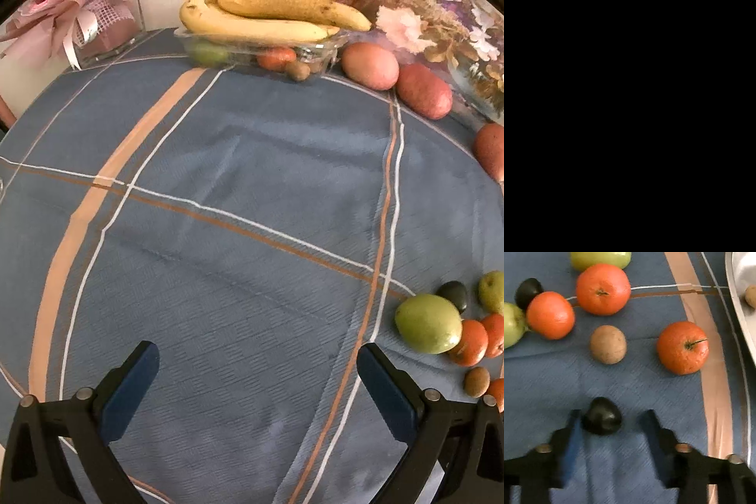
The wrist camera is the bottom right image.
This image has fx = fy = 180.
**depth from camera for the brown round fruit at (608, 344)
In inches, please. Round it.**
Somewhere near 4 inches.

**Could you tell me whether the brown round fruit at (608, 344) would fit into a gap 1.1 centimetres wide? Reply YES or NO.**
NO

